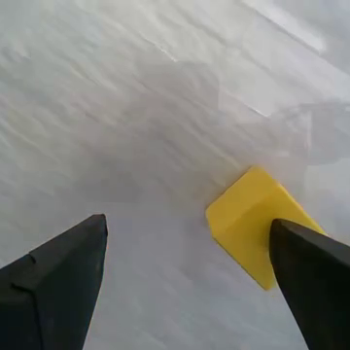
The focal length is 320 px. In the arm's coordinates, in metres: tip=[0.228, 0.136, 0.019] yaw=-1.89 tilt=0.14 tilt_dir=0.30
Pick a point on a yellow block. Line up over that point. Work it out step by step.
Yellow block: at (255, 231)
Spot straight below the gripper: (192, 203)
Gap right in the picture ≈ 0.022 m
Gap up in the picture ≈ 0.000 m
Picture right, in the arm's axes = (cos(yaw), sin(yaw)) = (cos(-1.89), sin(-1.89)) = (-0.314, -0.949)
Picture up, in the arm's axes = (-sin(yaw), cos(yaw)) = (0.949, -0.314)
Move = gap right × picture right + gap up × picture up = 0.022 × (-0.314, -0.949) + 0.000 × (0.949, -0.314) = (-0.007, -0.021) m
New position = tip + move = (0.228, 0.136) + (-0.007, -0.021) = (0.221, 0.115) m
Distance to move = √((-0.007)² + (-0.021)²) = 0.022 m
Lined up before moving (within 0.02 m)? 0.022 ≥ 0.02, so no
